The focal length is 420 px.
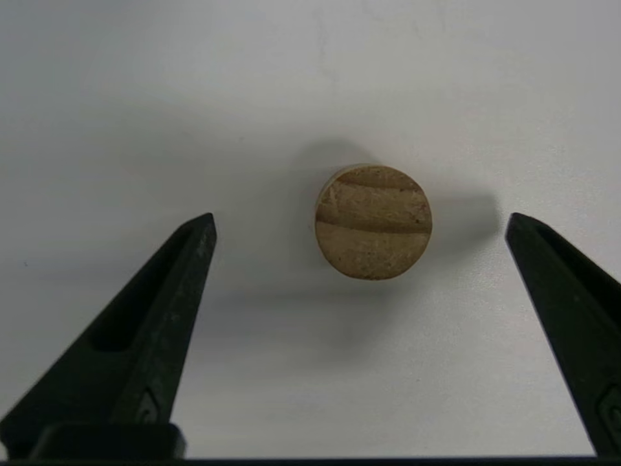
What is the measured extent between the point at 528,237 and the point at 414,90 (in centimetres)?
5.7

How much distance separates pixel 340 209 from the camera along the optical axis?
11.5 centimetres

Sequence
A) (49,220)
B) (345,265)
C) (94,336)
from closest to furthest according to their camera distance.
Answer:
(94,336) < (345,265) < (49,220)

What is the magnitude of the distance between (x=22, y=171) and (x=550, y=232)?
16.0 centimetres

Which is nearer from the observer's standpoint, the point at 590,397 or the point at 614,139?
the point at 590,397

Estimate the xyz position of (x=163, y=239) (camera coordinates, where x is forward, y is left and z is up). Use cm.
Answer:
(14.0, 4.8, -0.2)

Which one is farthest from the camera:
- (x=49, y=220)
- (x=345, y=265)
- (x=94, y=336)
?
(x=49, y=220)

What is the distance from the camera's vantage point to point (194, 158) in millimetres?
135

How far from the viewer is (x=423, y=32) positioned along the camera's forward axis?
0.127 metres

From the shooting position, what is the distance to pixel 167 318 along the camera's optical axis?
0.289 feet

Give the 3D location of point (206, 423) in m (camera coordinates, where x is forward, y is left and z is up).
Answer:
(0.152, 0.038, -0.069)

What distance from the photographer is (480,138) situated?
0.434 ft

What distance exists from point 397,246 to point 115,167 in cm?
9.2

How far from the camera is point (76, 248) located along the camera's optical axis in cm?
14.1

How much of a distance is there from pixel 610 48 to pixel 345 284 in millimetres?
113

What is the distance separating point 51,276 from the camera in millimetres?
143

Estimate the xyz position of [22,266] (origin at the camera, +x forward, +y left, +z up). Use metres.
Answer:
(0.142, 0.096, -0.011)

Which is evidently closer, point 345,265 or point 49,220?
point 345,265

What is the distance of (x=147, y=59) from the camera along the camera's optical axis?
0.130 m

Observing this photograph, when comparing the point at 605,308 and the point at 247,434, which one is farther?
the point at 247,434

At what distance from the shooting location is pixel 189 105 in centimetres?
13.2

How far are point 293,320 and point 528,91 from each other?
0.352 feet

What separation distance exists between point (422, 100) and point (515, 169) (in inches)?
1.51
